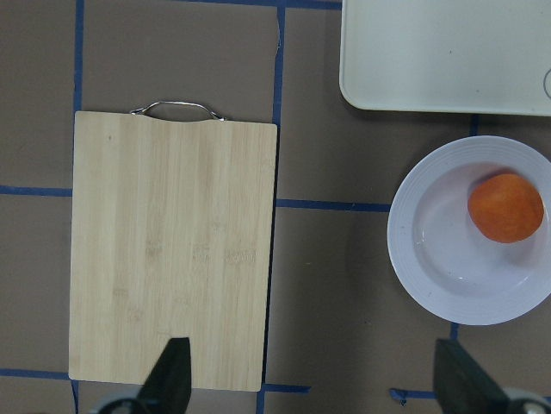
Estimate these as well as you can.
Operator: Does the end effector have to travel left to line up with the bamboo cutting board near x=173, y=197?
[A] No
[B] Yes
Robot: [B]
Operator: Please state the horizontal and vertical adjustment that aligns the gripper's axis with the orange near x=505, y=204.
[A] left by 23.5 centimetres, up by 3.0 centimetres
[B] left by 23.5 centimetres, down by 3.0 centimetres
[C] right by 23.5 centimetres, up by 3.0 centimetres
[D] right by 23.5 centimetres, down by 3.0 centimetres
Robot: [C]
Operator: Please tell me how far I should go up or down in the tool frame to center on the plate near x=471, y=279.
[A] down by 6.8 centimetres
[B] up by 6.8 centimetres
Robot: [A]
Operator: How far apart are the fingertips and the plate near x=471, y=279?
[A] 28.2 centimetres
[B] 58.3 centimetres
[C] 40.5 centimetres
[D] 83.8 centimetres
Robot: [C]
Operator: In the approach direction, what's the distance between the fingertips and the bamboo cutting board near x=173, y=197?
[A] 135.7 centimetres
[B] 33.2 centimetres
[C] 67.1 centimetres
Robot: [B]
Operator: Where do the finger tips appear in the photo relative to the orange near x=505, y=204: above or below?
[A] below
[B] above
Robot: [A]
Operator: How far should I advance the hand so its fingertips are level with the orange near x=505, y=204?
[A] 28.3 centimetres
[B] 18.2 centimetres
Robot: [A]
